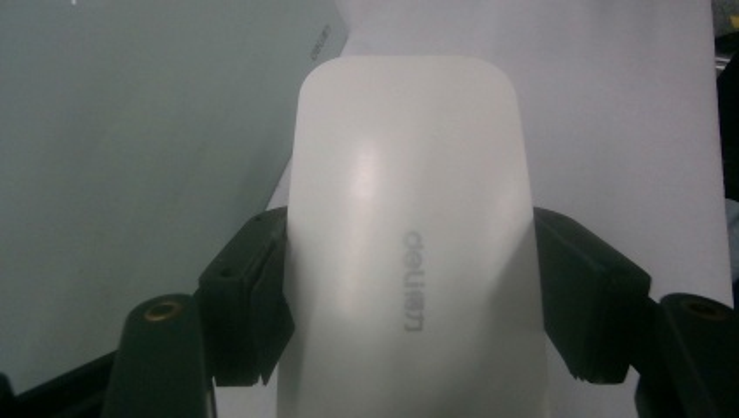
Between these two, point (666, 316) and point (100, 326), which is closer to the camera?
point (666, 316)

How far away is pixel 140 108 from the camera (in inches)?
4.40

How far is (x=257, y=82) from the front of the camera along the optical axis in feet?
0.49

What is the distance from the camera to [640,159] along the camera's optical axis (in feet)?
0.55

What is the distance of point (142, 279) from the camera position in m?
0.12

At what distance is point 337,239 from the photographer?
8.4cm

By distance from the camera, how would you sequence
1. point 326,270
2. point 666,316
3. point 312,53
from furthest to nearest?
point 312,53, point 326,270, point 666,316

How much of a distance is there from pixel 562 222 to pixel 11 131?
128 mm

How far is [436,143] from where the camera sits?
0.09 m

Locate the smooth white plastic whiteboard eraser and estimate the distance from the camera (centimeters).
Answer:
(410, 244), 8.3 centimeters

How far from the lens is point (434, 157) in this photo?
8.9 centimetres

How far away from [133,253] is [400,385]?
0.296ft

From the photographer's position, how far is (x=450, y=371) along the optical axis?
7.6cm

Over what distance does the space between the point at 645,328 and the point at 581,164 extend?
118 mm

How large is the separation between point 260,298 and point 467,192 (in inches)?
1.98

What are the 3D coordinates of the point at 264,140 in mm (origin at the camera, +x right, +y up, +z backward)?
(-44, 29, -158)

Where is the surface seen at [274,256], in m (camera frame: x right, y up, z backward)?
(-0.020, -0.010, -0.080)

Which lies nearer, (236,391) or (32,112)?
(32,112)
